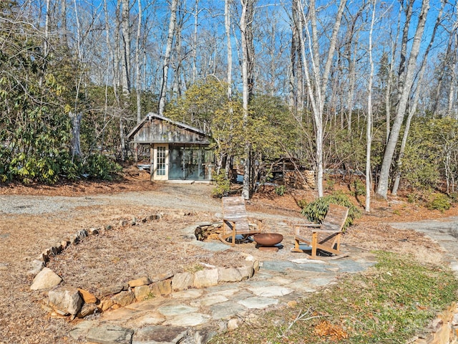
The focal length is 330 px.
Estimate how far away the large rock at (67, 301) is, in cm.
337.9
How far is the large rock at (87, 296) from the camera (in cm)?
357.0
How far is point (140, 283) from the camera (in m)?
3.967
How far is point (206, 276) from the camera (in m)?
4.293
